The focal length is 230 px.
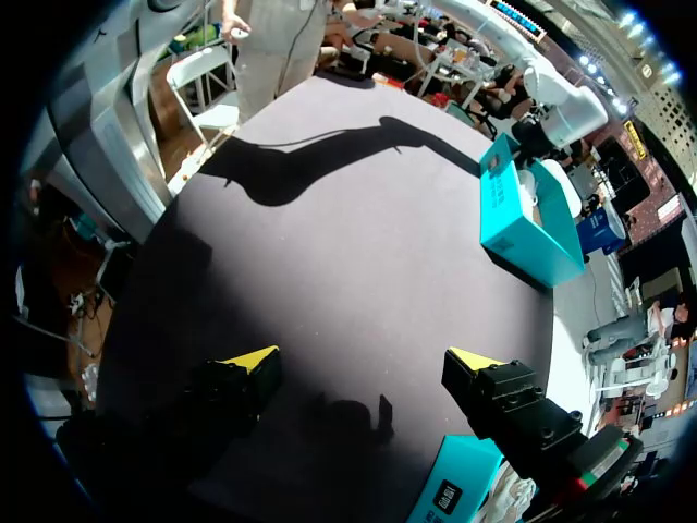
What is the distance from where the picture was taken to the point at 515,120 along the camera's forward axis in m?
3.497

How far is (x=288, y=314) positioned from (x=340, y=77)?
83.5 cm

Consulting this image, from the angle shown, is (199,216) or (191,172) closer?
(199,216)

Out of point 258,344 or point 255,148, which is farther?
point 255,148

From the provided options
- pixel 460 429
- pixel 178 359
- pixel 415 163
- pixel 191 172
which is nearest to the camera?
pixel 178 359

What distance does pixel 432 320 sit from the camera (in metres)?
0.384

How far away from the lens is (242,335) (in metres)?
0.294

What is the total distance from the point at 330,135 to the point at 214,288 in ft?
1.391

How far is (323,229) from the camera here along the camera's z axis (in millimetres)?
390

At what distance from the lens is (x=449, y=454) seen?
0.883 feet

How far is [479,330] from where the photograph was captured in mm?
402

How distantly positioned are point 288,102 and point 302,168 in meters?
0.291

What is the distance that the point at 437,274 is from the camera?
16.54 inches

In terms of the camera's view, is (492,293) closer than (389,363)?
No

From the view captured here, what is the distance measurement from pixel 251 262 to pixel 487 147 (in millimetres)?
875

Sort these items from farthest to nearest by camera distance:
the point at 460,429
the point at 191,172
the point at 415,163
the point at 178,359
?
the point at 191,172 → the point at 415,163 → the point at 460,429 → the point at 178,359

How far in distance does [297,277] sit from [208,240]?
0.174m

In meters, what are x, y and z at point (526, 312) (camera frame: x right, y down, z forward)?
(0.401, 0.109, 0.457)

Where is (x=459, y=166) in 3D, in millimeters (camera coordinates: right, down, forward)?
(275, -295, 579)

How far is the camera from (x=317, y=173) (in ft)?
1.413

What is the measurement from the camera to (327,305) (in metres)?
0.345

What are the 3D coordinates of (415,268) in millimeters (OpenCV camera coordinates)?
(94, 1, 411)

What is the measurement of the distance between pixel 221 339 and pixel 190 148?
1.744m
